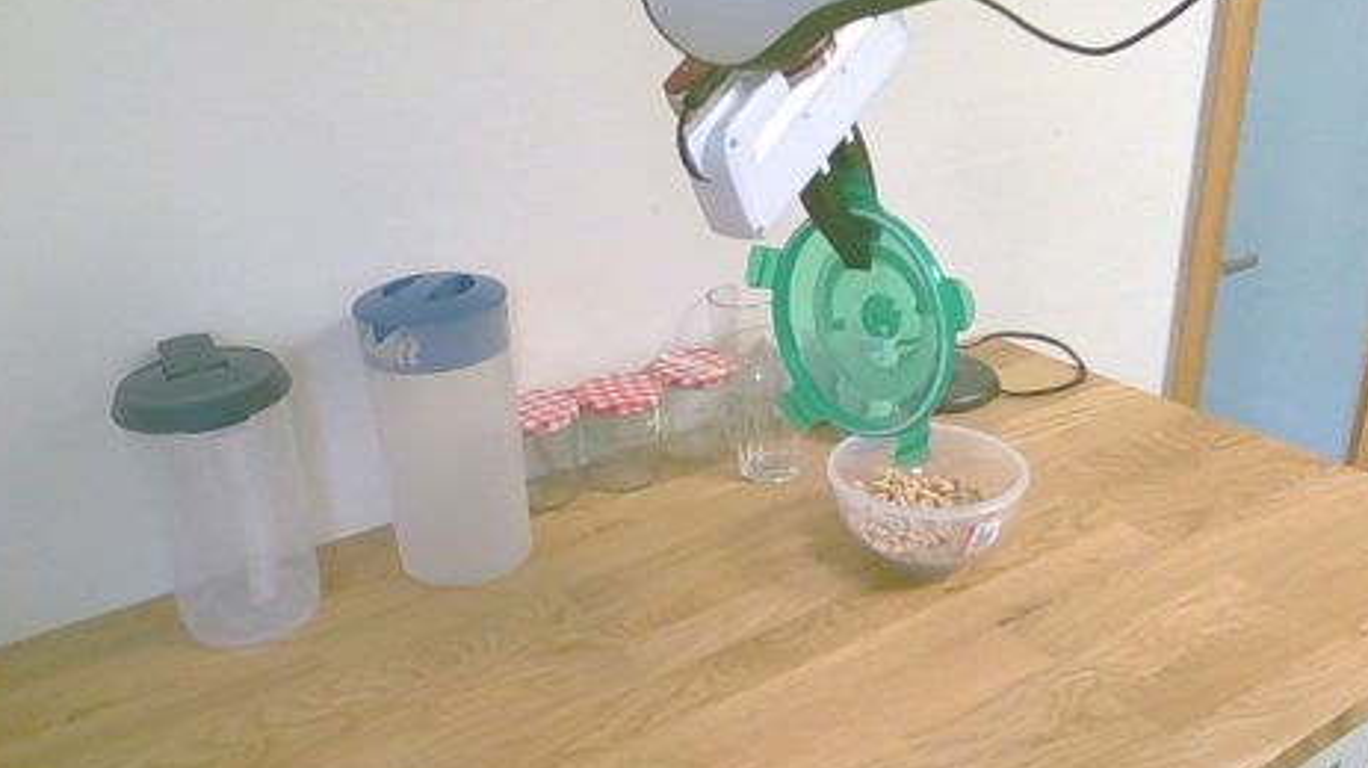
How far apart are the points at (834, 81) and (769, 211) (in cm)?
9.4
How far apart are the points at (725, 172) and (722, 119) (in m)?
0.030
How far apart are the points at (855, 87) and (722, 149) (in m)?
0.125
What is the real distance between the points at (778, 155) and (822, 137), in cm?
4.2
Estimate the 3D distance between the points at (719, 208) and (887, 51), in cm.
16.6
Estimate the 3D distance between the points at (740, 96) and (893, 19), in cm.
14.7
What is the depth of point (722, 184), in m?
0.671
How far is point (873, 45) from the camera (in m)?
0.732
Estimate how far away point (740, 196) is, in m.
0.675
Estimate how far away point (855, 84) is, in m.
0.727
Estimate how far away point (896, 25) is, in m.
0.744
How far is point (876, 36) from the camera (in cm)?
73.2
